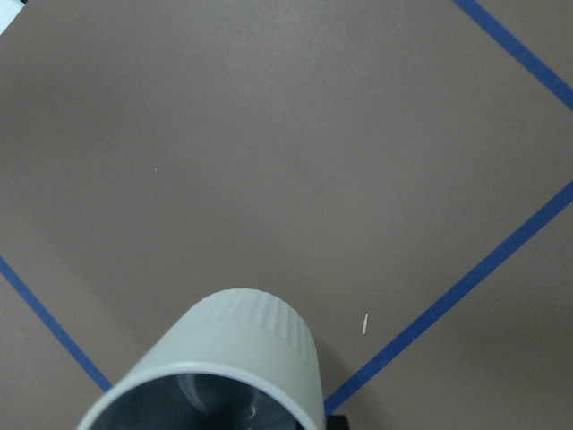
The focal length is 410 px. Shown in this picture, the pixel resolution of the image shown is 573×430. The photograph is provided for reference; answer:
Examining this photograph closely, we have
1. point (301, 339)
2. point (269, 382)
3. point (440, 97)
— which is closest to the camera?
point (269, 382)

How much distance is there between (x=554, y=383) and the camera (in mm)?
275

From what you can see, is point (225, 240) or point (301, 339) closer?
point (301, 339)

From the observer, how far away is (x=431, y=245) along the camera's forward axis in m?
0.29

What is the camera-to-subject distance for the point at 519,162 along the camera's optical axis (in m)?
0.28

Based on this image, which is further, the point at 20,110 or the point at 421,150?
the point at 20,110

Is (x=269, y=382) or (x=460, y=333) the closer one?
(x=269, y=382)

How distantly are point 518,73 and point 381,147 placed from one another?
0.329 feet

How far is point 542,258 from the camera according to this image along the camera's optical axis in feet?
0.90

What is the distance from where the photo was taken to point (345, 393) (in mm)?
298

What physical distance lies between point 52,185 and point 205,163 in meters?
0.13

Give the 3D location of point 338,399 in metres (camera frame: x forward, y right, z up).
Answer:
(0.299, 0.037, -0.134)

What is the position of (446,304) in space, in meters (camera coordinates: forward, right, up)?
(0.285, 0.109, -0.062)

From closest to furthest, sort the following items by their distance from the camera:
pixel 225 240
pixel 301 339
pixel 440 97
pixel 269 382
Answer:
pixel 269 382 → pixel 301 339 → pixel 440 97 → pixel 225 240

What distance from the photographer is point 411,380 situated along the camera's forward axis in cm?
29.0

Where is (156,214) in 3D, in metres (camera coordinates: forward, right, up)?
(0.320, -0.102, -0.001)

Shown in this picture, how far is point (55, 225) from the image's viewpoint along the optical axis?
33.6cm

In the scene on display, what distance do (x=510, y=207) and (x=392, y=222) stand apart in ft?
0.25

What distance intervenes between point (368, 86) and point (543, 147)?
0.12m

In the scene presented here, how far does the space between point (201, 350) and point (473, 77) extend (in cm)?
24.9

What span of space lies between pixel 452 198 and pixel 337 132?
0.09m

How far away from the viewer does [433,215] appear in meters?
0.28

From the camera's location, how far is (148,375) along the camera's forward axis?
5.18 inches
